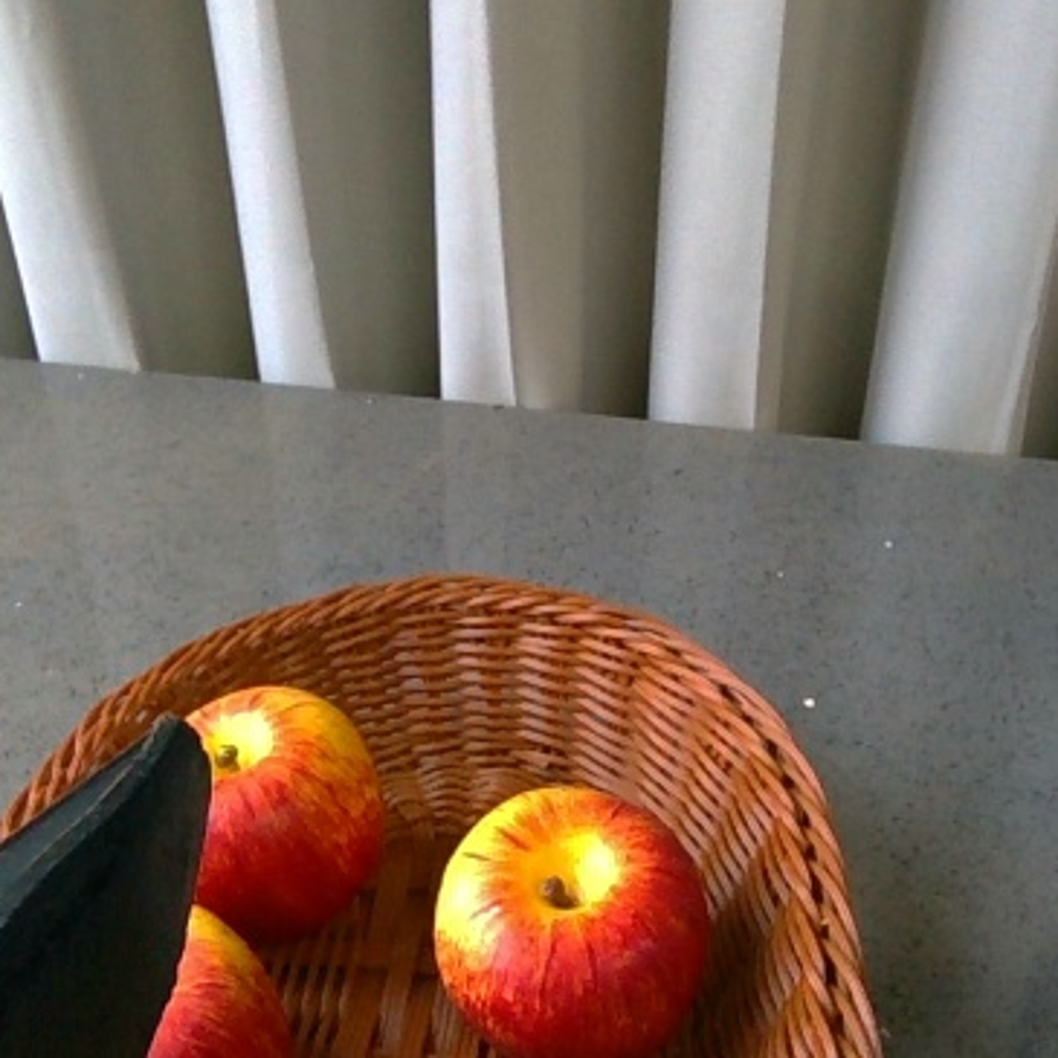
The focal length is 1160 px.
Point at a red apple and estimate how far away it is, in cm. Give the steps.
Position in the image: (572, 920)
Edge pixels: (436, 930), (708, 930)
Span in pixels = 708 - 436 = 272 px
True span ≈ 6.9 cm
Depth = focal length × true span / span in pixels = 1160 × 6.9 / 272 = 29.4 cm
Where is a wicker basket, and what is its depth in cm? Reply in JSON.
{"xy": [488, 688], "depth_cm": 41.9}
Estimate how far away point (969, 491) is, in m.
0.633
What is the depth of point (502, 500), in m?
0.618
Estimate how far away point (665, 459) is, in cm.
65.9
